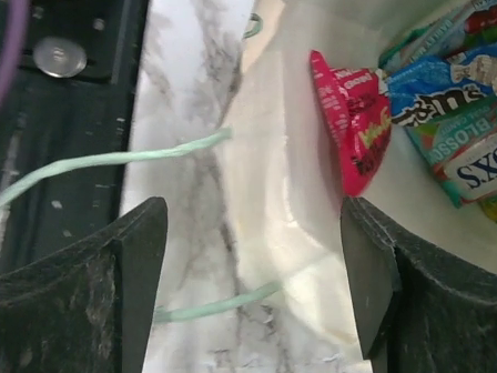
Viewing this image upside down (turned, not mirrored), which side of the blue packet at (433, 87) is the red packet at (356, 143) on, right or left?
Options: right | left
right
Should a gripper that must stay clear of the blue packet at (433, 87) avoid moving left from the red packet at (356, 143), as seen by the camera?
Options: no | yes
no
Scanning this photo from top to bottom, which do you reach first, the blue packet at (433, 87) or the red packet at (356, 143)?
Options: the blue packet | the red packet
the blue packet
